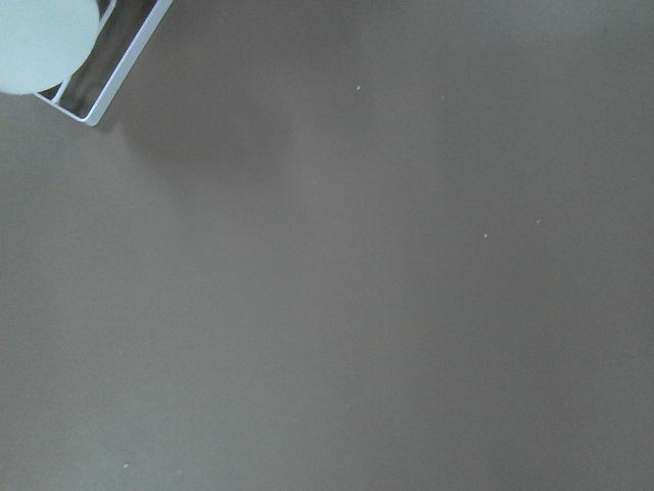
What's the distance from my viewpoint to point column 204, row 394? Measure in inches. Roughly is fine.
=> Approximately 13in.
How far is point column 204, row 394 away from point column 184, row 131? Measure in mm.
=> Roughly 185mm in a straight line.
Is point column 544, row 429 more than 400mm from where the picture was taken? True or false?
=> False
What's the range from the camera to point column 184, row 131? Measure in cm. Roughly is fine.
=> Point column 184, row 131 sits about 33cm away.
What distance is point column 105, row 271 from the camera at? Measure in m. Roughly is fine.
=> I'd say 0.33m.
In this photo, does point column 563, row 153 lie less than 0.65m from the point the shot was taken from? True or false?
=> True
